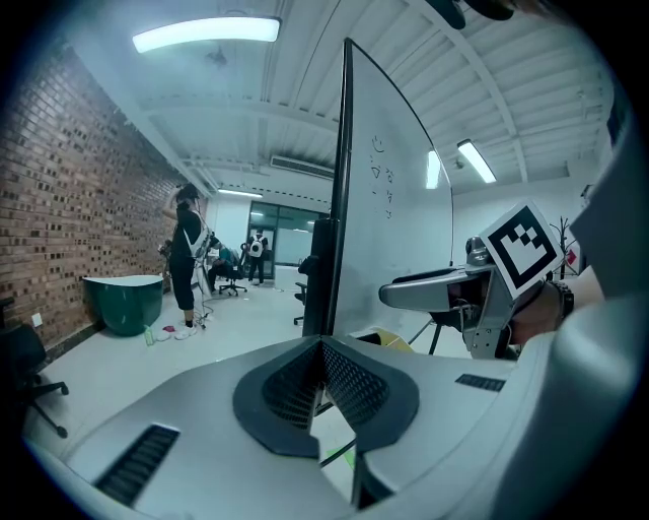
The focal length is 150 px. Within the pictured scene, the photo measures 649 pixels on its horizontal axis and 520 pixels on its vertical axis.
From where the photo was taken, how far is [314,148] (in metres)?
2.510

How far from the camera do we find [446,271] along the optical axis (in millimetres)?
168

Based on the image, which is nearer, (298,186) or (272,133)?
(272,133)

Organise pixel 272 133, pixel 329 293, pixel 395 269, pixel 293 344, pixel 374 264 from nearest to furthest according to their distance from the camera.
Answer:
pixel 293 344 → pixel 329 293 → pixel 374 264 → pixel 395 269 → pixel 272 133

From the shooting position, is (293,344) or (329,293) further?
(329,293)

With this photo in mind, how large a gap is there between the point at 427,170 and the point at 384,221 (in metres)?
0.441

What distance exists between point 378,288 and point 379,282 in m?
0.012

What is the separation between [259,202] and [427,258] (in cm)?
438.3

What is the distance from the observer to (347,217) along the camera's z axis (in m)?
0.207

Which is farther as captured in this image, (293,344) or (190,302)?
(190,302)

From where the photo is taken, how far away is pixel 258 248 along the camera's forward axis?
3544mm

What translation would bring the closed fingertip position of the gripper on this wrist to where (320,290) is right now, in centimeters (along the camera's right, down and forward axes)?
(-1.1, -1.5, 7.0)

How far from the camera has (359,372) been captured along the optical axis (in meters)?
0.063

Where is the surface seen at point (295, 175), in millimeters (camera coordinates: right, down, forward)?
(-639, -1932, 3239)

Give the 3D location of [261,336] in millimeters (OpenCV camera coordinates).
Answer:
(-764, 956, 1687)

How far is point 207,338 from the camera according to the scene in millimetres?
1380

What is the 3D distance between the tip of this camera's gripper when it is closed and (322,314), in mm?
74

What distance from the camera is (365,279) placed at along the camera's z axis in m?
0.245

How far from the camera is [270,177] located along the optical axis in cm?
338.7

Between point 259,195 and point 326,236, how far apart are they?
448.6cm

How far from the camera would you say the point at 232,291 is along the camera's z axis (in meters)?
3.037

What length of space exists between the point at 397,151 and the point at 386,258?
26.2cm

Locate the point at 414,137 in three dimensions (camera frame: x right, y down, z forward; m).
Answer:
(0.308, -0.411, 0.392)

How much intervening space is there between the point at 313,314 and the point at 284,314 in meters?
2.454

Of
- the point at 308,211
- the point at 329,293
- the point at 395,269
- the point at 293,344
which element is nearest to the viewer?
the point at 293,344

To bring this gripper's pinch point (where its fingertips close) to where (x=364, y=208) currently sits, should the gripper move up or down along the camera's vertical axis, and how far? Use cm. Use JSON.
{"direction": "up", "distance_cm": 13.3}

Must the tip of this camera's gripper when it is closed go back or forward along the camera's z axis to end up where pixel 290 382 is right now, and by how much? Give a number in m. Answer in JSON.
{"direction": "back", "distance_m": 0.041}
